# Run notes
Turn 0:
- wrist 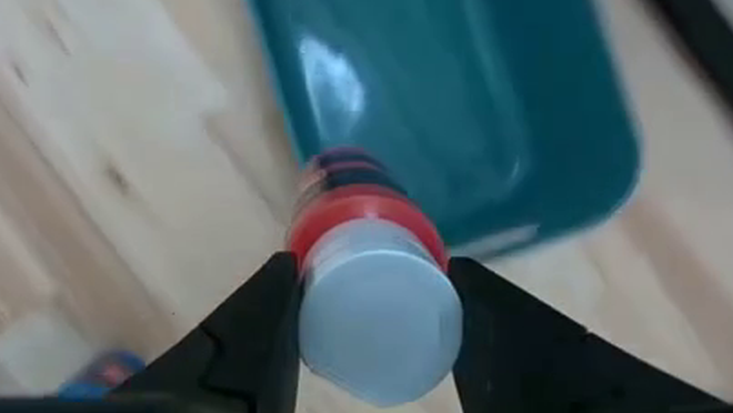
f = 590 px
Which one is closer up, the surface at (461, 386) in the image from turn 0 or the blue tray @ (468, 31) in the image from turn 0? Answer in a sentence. I'd say the surface at (461, 386) in the image from turn 0.
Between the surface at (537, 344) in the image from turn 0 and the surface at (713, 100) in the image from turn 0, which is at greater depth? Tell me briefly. the surface at (713, 100) in the image from turn 0
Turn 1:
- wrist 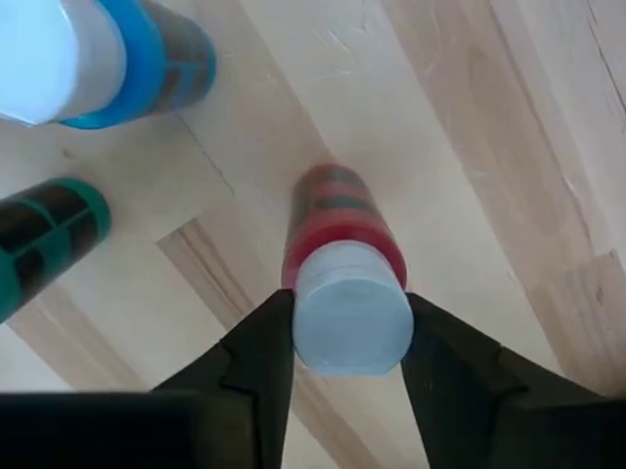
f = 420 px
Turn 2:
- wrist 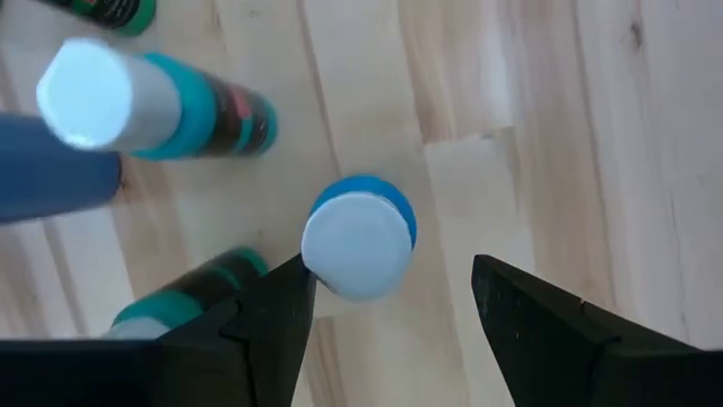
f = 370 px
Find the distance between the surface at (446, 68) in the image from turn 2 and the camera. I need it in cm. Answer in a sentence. The surface at (446, 68) in the image from turn 2 sits about 17.5 centimetres away.
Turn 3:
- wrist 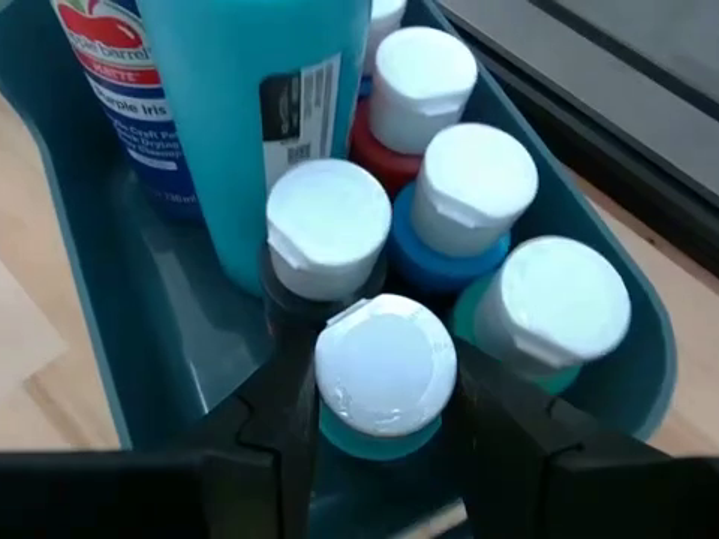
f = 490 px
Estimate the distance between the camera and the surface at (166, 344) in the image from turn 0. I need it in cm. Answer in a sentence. I'd say 30.4 centimetres.
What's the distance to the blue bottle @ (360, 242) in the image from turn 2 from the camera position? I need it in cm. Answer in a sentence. The blue bottle @ (360, 242) in the image from turn 2 sits about 9.1 centimetres away.
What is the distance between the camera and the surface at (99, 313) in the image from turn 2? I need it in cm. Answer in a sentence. It's 21.6 centimetres away.
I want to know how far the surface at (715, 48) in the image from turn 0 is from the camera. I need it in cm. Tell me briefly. 34.0 centimetres.
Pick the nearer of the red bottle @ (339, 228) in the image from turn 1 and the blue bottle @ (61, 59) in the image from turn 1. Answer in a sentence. That's the blue bottle.
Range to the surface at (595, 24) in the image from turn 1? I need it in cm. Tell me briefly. Roughly 16.0 centimetres.
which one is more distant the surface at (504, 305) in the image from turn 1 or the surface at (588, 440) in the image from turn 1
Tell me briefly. Farther: the surface at (504, 305) in the image from turn 1
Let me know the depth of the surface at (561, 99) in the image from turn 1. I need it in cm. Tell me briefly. About 16.9 centimetres.
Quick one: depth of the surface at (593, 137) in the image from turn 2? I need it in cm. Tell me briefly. Roughly 17.2 centimetres.
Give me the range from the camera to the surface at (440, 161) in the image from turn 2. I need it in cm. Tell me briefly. Looks like 18.2 centimetres.
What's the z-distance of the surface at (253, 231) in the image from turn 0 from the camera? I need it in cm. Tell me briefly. Estimated at 31.2 centimetres.
